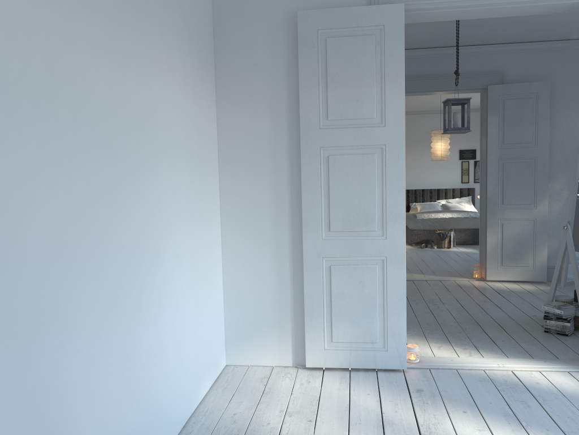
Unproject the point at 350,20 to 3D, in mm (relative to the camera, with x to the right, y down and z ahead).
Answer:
(381, -1291, 3146)

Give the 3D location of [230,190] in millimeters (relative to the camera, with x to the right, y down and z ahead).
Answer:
(-398, -246, 3413)

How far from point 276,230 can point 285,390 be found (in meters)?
1.03

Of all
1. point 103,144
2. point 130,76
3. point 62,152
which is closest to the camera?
point 62,152

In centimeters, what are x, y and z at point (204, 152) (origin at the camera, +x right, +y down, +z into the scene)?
(-52, -46, 310)

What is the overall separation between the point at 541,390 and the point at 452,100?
2.83 m

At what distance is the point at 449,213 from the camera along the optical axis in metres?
9.65

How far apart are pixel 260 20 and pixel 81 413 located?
8.54ft

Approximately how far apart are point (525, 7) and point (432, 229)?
21.9ft

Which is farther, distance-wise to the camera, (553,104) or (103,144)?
(553,104)

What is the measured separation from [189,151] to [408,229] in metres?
7.74

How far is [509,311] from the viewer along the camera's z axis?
4731 mm

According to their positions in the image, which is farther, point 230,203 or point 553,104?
point 553,104

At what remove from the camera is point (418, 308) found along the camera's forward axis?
494 cm

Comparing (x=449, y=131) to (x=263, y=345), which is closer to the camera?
(x=263, y=345)

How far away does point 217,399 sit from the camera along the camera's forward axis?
296 centimetres

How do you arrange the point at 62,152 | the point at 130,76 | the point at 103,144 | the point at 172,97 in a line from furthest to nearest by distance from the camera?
1. the point at 172,97
2. the point at 130,76
3. the point at 103,144
4. the point at 62,152

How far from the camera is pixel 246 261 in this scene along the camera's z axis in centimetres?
344

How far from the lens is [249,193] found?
3.40m

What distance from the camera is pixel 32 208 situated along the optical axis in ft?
4.68

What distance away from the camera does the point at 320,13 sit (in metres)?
3.16

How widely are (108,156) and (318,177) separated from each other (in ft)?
5.35

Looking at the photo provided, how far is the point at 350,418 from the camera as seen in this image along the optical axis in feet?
8.82
